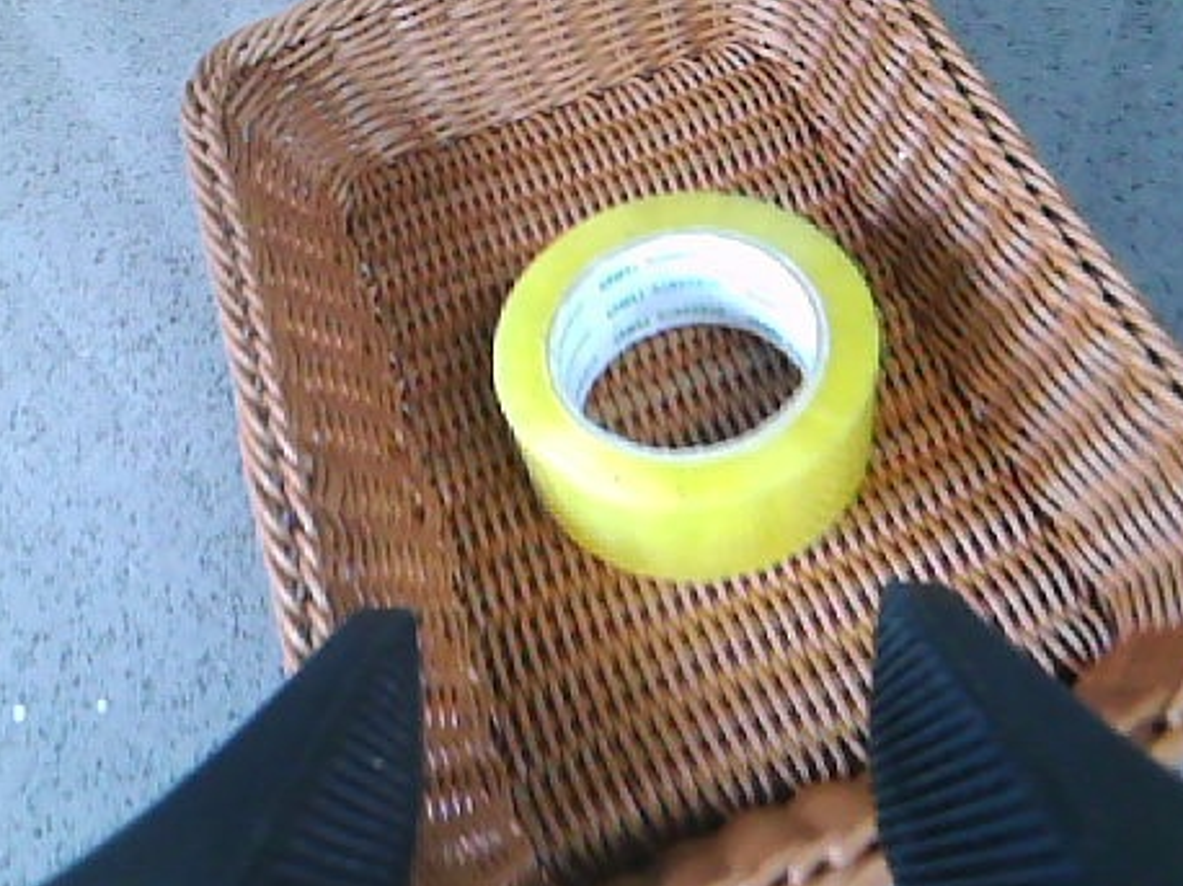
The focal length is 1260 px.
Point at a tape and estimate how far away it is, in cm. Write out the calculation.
Pixel: (662, 262)
Opposite edges: (687, 195), (687, 579)
Apparent size = 579 − 195 = 384 px
Actual size ≈ 11.7 cm
Depth = focal length × actual size / apparent size = 1260 × 11.7 / 384 = 38.4 cm
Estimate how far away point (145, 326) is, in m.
0.466
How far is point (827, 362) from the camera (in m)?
0.351
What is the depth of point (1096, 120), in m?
0.466
